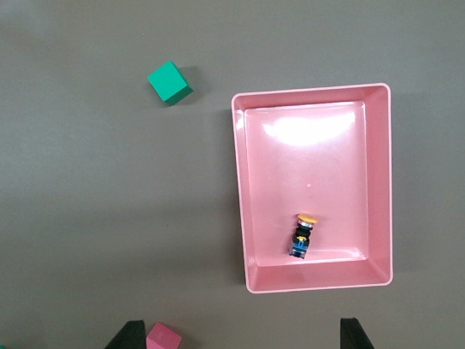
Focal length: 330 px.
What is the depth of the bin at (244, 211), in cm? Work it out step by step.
Actual span ≈ 32.4 cm
Opposite edges: (310, 89), (323, 288)
Span in pixels = sqrt((323 - 310)^2 + (288 - 89)^2) = 199 px
Distance from the camera = focal length * actual span / span in pixels = 330 * 32.4 / 199 = 53.7 cm
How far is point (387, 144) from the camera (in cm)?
51.4
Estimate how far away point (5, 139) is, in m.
0.612
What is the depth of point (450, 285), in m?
0.647
